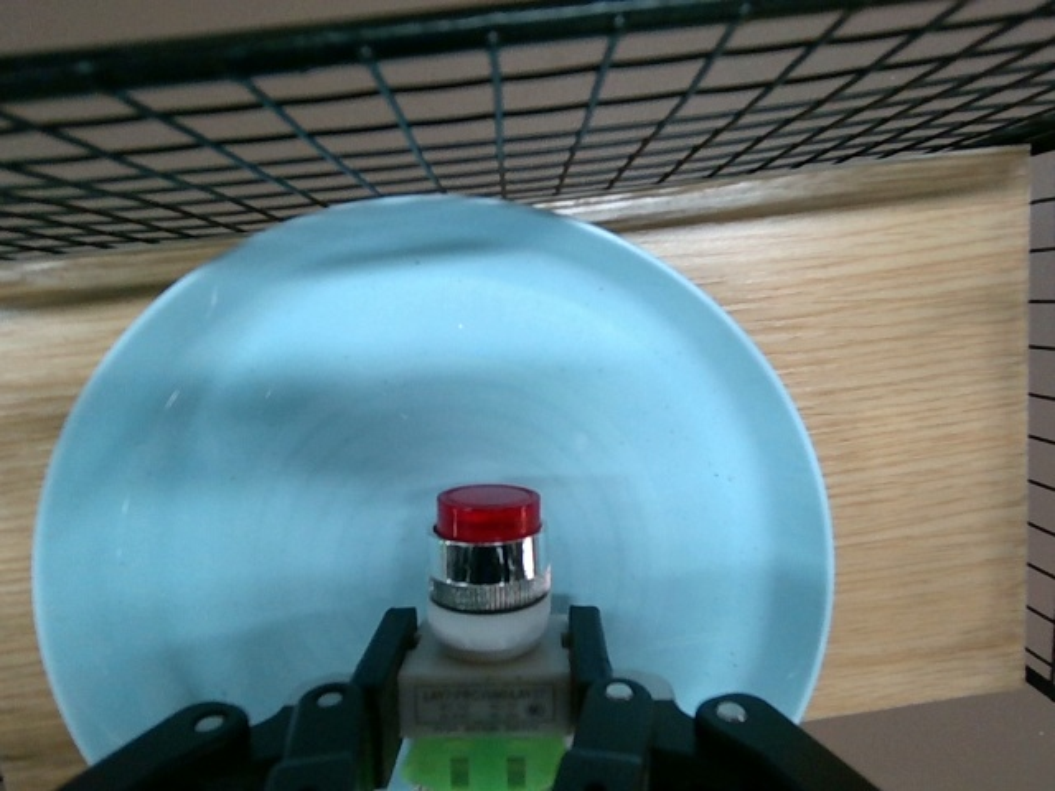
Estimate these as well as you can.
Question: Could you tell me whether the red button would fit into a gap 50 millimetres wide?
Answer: Yes.

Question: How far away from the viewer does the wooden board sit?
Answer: Looks like 158 millimetres.

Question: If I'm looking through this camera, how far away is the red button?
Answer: I'd say 138 millimetres.

